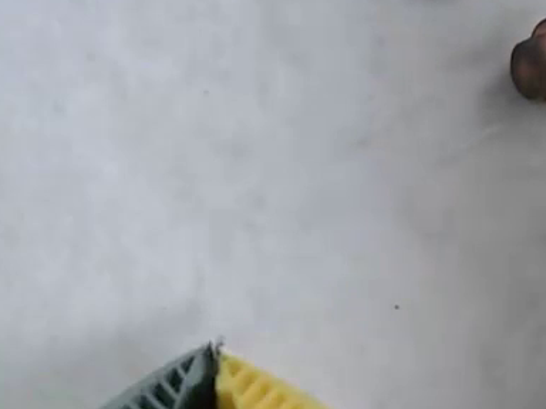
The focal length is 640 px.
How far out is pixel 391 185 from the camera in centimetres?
15.6

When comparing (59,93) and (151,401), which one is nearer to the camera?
(151,401)

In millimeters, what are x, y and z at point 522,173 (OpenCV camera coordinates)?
(60, -7, 156)

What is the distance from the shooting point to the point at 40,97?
0.164 meters

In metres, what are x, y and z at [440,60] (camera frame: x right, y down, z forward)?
(0.042, -0.036, 0.165)

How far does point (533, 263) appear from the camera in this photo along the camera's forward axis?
0.150 m

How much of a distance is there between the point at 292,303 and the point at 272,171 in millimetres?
33

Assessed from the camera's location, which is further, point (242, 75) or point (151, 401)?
point (242, 75)

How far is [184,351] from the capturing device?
0.145 metres

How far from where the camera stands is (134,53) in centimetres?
16.8

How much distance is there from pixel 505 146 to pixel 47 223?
0.113 metres

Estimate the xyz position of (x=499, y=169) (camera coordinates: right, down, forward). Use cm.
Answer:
(5.5, -0.8, 15.7)

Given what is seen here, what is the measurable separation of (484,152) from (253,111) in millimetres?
57

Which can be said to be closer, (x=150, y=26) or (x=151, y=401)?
(x=151, y=401)

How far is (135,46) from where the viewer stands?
6.62 inches

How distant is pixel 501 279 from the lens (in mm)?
149

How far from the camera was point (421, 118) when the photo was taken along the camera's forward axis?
0.528 ft

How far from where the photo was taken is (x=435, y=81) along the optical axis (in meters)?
0.164

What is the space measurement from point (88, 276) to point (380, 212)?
71 millimetres

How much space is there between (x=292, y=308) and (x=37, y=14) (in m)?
0.103

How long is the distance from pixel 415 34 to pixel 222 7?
0.051m
